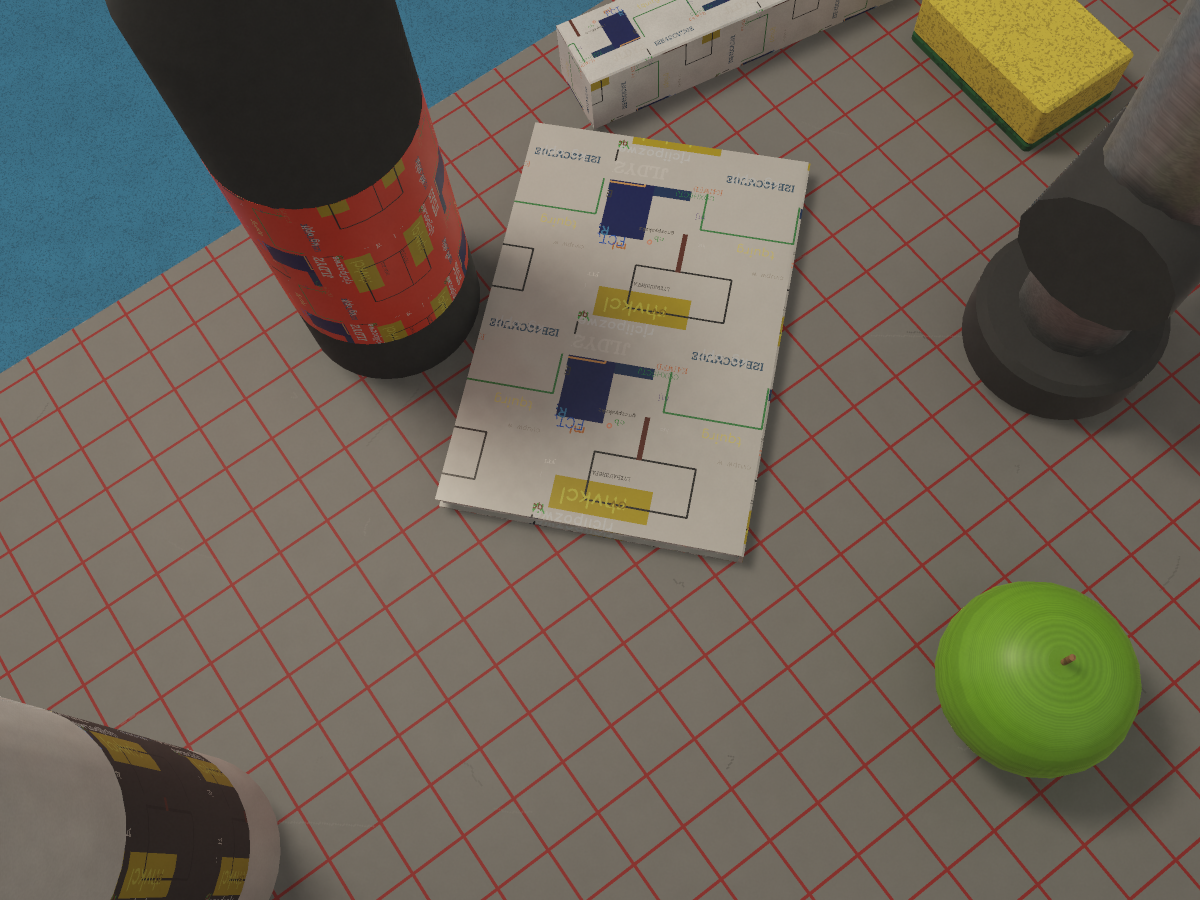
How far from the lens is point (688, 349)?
56.0 centimetres

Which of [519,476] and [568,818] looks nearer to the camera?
[568,818]

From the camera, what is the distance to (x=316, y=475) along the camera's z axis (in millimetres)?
560

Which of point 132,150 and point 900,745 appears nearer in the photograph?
point 900,745

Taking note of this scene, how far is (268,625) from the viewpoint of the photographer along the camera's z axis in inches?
21.07

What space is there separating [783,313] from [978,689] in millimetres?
204

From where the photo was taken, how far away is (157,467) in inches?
22.24

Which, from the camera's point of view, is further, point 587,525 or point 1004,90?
point 1004,90

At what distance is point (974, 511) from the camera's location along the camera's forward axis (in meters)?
0.538

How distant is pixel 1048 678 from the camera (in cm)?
44.0

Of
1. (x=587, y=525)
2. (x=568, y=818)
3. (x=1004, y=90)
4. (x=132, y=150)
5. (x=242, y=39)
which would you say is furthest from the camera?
(x=132, y=150)

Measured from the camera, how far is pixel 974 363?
55.5 cm

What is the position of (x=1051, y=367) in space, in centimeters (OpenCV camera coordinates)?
(20.2, -3.7, 52.3)

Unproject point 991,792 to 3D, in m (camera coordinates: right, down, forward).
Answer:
(0.166, 0.145, 0.495)

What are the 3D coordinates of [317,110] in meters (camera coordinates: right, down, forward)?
(-0.093, -0.112, 0.384)

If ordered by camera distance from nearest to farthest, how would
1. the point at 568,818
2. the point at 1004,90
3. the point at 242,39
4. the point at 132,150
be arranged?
the point at 242,39 → the point at 568,818 → the point at 1004,90 → the point at 132,150

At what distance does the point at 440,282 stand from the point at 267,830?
0.806ft

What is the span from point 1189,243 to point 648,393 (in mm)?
236

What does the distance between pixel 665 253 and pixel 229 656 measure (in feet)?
0.924

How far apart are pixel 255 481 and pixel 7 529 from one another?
0.120 meters

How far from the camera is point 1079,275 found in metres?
0.456

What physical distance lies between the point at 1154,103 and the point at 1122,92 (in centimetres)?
25.2

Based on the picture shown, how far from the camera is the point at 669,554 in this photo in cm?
53.8
